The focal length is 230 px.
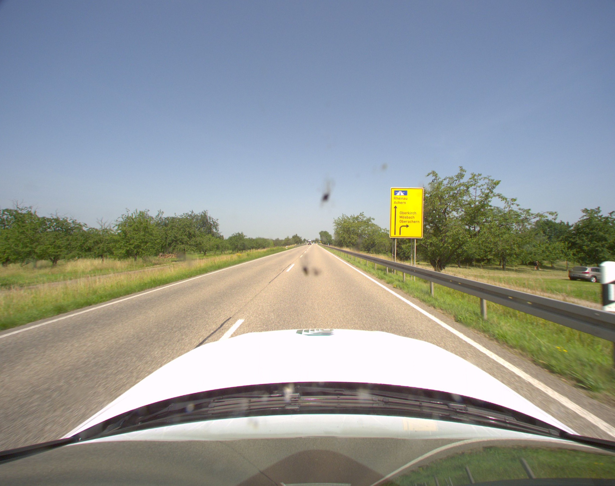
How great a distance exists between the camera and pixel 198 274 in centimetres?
1138

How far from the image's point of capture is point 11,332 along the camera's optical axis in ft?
13.2

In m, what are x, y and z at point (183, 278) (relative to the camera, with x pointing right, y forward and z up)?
(-5.62, 10.04, -1.57)

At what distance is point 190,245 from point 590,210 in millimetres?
62191

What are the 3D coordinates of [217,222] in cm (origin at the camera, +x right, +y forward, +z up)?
(-2995, 7301, 603)

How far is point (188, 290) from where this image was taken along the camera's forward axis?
773cm

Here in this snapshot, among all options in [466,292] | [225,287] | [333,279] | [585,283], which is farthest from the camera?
[585,283]

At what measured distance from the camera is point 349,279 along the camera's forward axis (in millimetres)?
9540

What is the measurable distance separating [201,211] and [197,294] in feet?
236

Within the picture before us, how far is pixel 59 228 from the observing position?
35575mm

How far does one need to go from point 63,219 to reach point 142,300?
46.3m

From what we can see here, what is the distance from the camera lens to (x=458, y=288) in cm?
512

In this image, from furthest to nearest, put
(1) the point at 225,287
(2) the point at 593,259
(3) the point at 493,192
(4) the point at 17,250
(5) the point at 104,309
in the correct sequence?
1. (2) the point at 593,259
2. (4) the point at 17,250
3. (3) the point at 493,192
4. (1) the point at 225,287
5. (5) the point at 104,309

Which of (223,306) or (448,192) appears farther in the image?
(448,192)

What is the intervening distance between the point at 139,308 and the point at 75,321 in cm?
110

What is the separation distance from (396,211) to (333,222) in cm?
4625

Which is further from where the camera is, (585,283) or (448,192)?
(585,283)

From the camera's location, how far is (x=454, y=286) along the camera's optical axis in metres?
5.24

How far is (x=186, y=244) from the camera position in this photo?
3762 centimetres

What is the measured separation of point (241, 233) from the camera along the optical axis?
216 feet

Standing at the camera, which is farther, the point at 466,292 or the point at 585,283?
the point at 585,283

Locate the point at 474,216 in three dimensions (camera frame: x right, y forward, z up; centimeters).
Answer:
(846, 1195, 127)

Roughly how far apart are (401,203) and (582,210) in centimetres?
4634
